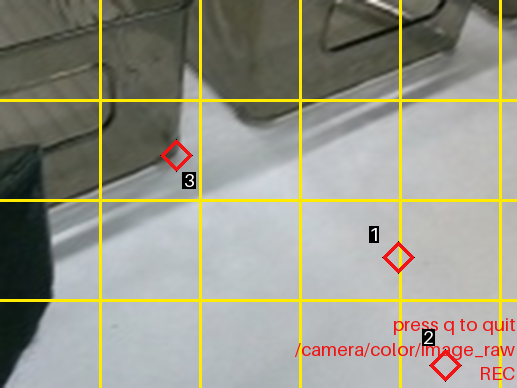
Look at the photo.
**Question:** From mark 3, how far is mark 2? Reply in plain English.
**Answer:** Estimated: 13.6 centimetres.

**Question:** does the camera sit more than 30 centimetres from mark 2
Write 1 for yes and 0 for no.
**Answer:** 0

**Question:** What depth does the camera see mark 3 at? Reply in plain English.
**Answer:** It's 28.1 centimetres away.

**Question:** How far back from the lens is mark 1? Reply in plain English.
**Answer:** The depth is 25.6 centimetres.

